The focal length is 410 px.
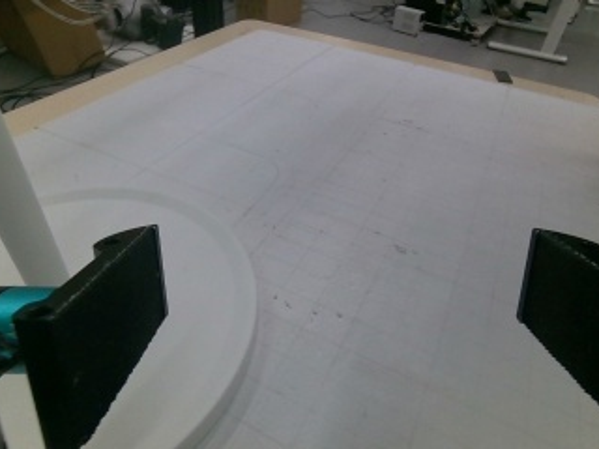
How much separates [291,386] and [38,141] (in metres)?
0.312

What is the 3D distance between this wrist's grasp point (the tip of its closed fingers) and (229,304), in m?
0.126

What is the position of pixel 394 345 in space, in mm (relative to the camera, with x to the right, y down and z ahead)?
(52, 66, 222)

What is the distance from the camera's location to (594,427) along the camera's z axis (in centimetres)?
19.5

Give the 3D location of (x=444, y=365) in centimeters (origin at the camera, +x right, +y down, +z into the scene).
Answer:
(7.7, 7.5, 21.5)

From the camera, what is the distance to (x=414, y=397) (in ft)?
0.658

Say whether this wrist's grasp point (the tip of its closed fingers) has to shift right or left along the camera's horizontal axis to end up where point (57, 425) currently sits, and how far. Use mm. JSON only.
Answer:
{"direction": "left", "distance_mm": 47}

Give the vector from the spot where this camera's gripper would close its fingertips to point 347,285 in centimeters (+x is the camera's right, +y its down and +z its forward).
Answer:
(1.9, 3.0, 13.9)

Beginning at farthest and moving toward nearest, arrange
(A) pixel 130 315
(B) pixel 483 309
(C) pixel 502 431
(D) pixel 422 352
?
(B) pixel 483 309
(D) pixel 422 352
(C) pixel 502 431
(A) pixel 130 315

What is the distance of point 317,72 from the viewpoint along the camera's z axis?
1.703 ft

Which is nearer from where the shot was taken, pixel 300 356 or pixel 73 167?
pixel 300 356

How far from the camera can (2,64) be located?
212.3cm

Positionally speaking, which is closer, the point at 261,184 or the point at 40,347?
the point at 40,347

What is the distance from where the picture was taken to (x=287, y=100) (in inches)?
17.68

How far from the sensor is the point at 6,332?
0.069m

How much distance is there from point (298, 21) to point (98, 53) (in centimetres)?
143.2

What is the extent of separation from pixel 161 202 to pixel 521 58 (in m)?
3.012

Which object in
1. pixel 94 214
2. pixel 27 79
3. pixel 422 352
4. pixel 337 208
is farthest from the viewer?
pixel 27 79

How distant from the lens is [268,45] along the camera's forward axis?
585 millimetres

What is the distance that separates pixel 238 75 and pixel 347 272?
1.078 ft

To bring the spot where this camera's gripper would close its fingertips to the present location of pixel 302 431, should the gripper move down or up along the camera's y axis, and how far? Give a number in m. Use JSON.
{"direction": "down", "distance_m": 0.087}

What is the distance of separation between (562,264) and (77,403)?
0.087 meters

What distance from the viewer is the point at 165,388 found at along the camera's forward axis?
0.185 m

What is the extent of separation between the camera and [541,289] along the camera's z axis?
78 millimetres

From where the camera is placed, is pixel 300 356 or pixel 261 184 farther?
pixel 261 184

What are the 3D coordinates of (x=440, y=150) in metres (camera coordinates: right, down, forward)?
(0.136, -0.071, 0.389)

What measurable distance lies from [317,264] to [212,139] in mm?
177
